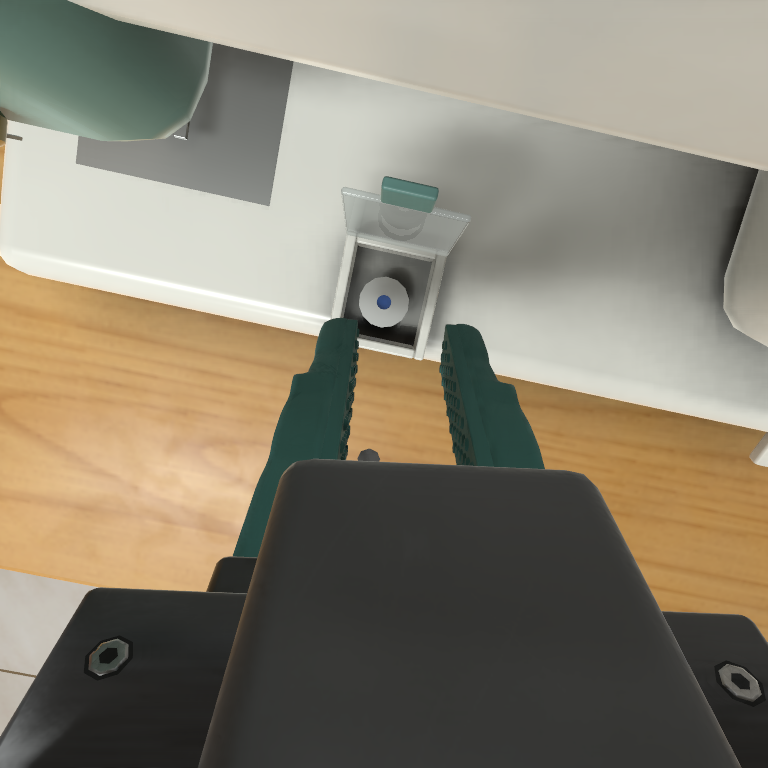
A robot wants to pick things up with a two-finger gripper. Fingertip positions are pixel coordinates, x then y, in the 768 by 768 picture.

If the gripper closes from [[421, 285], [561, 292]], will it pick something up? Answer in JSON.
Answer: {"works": false, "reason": "misses"}

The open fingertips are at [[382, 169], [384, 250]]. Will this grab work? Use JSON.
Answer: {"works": true}

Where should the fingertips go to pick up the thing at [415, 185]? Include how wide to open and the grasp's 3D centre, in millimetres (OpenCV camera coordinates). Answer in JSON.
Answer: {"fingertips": [[379, 251], [402, 161]], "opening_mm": 30, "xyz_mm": [2, -59, 173]}

